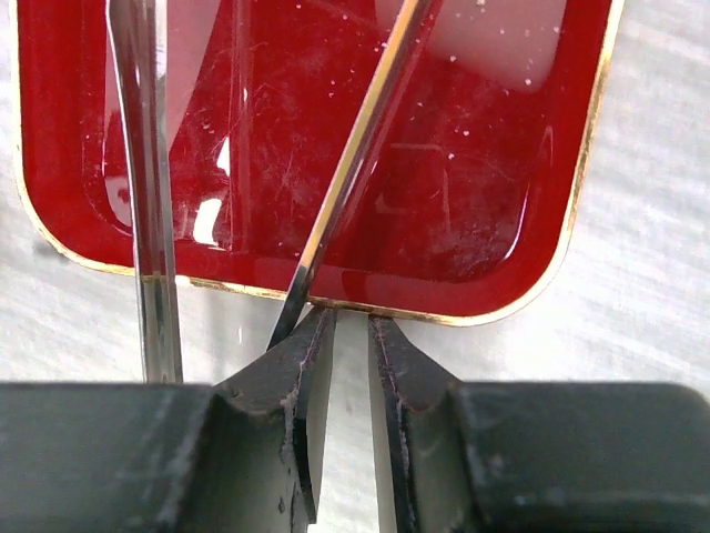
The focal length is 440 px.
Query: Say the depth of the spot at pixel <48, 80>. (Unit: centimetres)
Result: 13.4 cm.
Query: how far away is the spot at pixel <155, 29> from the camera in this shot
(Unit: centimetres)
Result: 13.7 cm.
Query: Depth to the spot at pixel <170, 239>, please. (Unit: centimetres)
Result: 13.7 cm.
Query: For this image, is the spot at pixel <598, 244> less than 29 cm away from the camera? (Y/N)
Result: Y.
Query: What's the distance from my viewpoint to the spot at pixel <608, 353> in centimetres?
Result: 14.6 cm.
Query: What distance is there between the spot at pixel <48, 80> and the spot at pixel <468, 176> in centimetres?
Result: 13.4 cm.
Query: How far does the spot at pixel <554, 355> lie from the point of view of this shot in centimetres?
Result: 14.8 cm.
